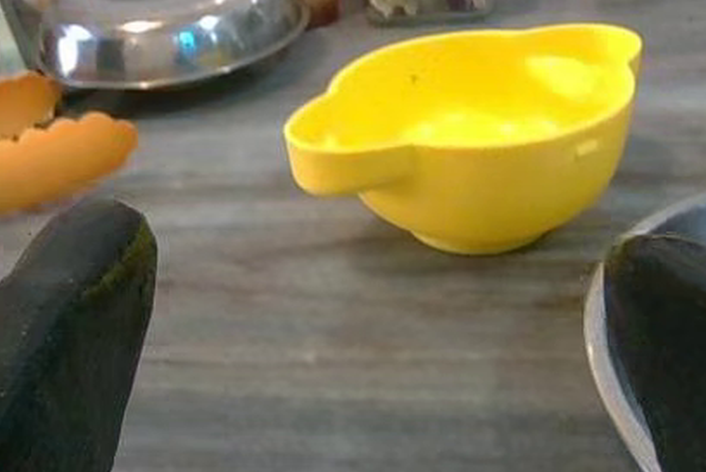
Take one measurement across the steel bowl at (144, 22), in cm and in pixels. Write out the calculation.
True size ≈ 16.6 cm
Endpoints: (40, 32), (306, 7)
Size in the image = √((306 - 40)² + (32 - 7)²) = 267 px
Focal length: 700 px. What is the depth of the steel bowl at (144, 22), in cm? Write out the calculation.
Depth = focal length · true size / size in the image = 700 · 16.6 / 267 = 43.5 cm
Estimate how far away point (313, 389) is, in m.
0.207
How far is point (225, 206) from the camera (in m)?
0.306
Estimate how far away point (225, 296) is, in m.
0.251
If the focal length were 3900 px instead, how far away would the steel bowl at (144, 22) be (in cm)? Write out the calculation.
Depth = focal length · true size / size in the image = 3900 · 16.6 / 267 = 242.5 cm
